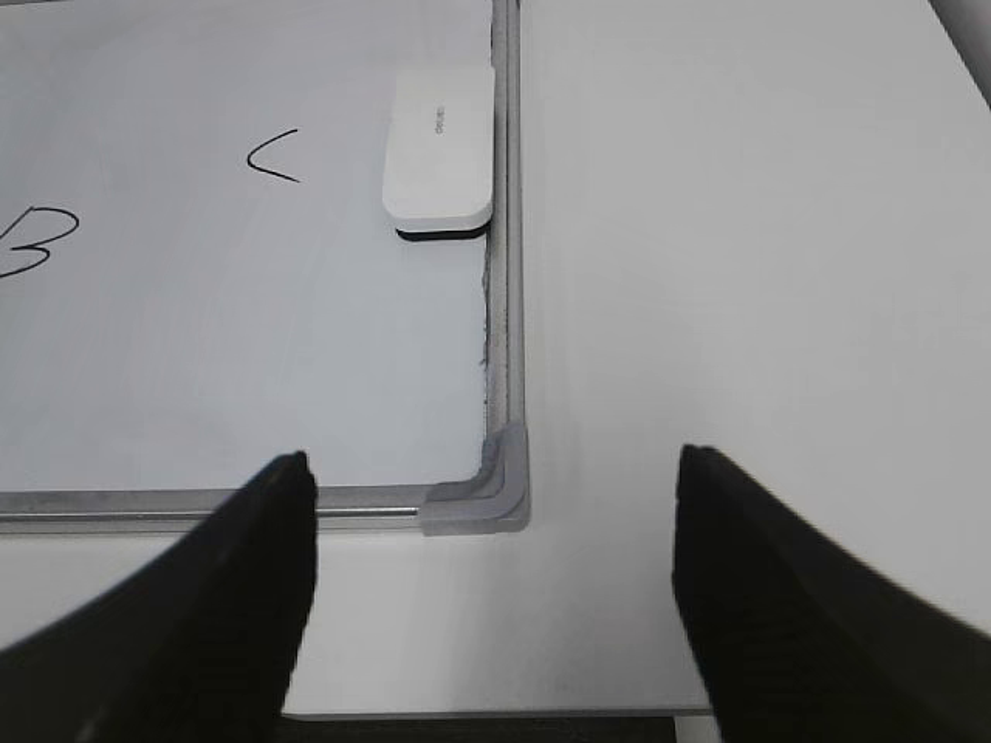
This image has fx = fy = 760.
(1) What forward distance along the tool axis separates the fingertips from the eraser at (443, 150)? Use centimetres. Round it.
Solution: 33cm
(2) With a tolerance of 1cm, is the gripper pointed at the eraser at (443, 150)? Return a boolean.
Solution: False
